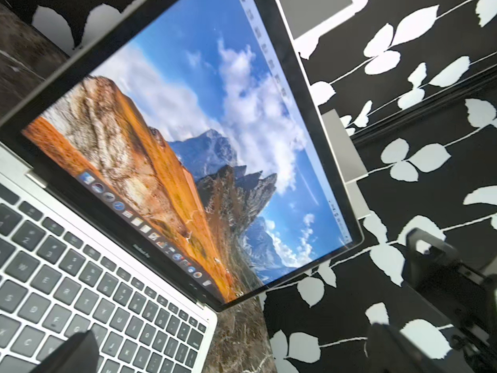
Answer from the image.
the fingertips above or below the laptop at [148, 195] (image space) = below
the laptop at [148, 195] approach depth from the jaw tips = 14.6 cm
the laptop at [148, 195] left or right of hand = left
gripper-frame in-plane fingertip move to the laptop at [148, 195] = left 6.7 cm / down 2.1 cm
